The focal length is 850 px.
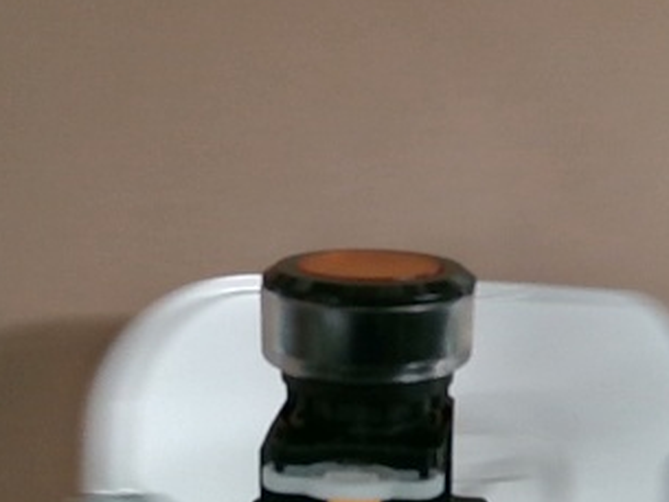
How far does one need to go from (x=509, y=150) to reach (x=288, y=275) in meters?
0.492

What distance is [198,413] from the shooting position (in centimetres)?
34.4

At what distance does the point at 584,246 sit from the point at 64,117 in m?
0.371

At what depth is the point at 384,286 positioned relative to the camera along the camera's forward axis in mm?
127

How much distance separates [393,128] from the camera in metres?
0.563

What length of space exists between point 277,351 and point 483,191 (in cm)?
47.4

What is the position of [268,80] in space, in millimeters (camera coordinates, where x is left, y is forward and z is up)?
(39, 528, 105)

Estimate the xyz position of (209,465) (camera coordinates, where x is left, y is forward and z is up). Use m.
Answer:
(0.049, 0.344, -0.086)

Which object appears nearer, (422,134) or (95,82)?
(95,82)

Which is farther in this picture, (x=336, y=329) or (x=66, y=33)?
(x=66, y=33)

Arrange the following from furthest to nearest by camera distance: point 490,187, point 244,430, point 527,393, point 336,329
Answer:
point 490,187 > point 527,393 > point 244,430 > point 336,329

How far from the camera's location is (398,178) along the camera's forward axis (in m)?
0.561

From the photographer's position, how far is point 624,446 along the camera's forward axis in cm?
43.8

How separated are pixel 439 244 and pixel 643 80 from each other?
0.786 ft

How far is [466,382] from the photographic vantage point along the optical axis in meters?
0.397

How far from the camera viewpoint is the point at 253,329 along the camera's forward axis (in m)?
0.355

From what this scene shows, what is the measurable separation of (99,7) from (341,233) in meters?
0.191

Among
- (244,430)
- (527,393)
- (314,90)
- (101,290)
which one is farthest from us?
(314,90)

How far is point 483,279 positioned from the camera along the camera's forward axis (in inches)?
22.91

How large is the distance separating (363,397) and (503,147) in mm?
496

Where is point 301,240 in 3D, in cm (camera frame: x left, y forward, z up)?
(1.9, 52.8, 0.7)

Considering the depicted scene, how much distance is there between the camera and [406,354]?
123mm

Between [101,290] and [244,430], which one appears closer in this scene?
[244,430]
